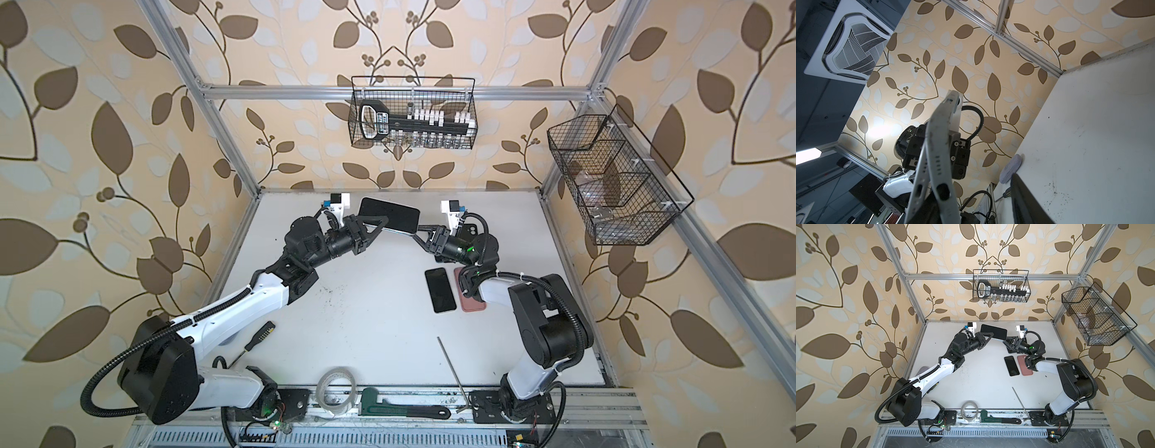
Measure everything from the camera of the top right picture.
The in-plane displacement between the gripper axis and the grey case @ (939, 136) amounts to 2.1 cm to the left and 4.4 cm up.
